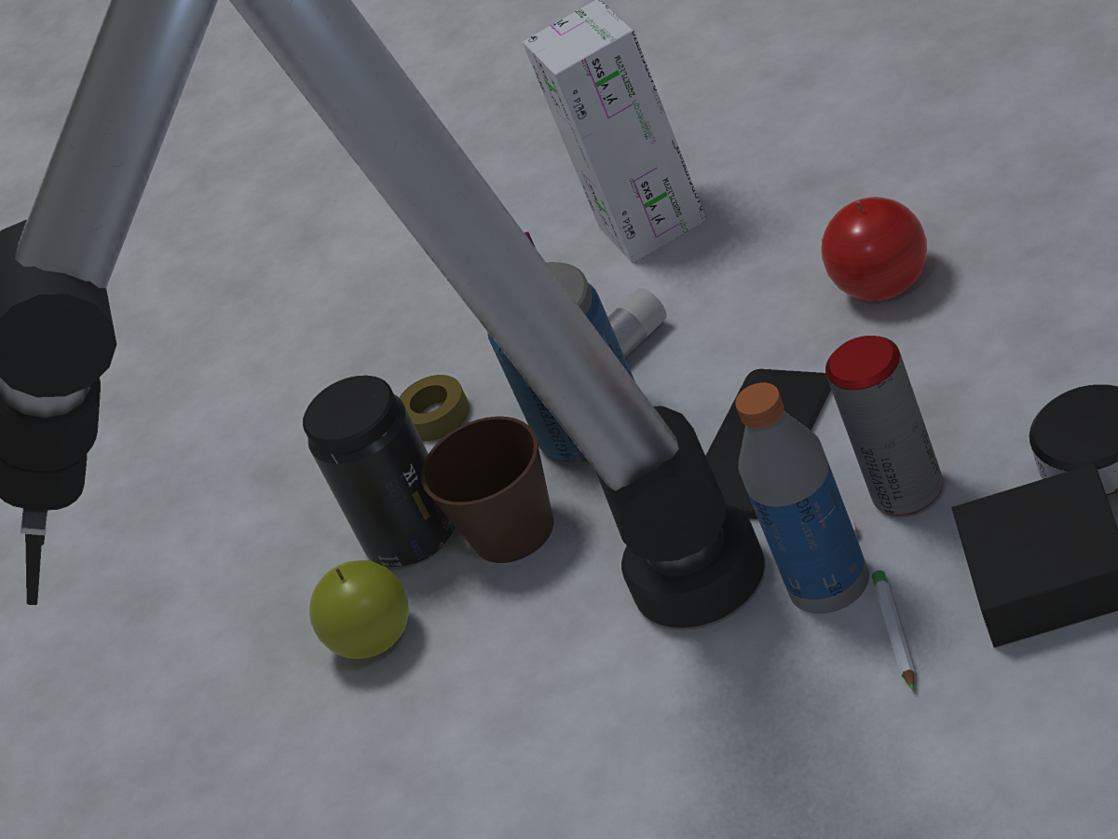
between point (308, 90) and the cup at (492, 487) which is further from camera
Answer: the cup at (492, 487)
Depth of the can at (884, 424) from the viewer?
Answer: 2.03 m
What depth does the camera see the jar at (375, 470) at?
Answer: 2.15 m
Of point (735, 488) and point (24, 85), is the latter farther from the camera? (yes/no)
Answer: yes
